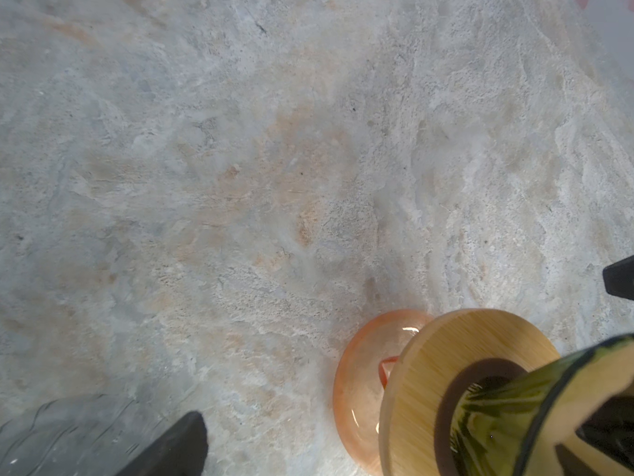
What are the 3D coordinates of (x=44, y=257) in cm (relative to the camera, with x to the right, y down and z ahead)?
(-15.5, 1.1, 20.3)

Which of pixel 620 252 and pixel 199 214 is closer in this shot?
pixel 199 214

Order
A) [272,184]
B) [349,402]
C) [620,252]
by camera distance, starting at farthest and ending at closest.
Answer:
[620,252], [272,184], [349,402]

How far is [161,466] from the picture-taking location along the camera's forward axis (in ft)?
0.253

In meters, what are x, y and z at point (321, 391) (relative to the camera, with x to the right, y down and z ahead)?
(0.004, 0.099, 0.214)

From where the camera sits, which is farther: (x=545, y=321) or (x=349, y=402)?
(x=545, y=321)

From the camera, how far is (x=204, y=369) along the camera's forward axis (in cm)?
20.5

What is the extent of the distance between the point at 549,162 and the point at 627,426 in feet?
0.826

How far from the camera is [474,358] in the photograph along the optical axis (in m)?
0.128

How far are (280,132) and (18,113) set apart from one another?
15.0 centimetres

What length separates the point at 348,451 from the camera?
209 millimetres

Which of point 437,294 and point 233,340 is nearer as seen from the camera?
point 233,340

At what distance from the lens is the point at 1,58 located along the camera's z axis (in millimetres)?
215

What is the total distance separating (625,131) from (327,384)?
0.390m

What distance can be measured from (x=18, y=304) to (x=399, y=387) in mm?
213

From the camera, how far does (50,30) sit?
0.728ft

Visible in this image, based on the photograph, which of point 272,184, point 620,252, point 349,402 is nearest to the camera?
point 349,402

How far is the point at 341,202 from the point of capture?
9.25 inches

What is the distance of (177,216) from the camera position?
0.217 meters

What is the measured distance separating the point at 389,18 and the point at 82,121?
0.779 feet

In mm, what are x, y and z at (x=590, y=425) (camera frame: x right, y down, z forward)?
(101, 65, 100)

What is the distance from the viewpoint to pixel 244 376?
20.8cm

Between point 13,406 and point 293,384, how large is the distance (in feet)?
0.488
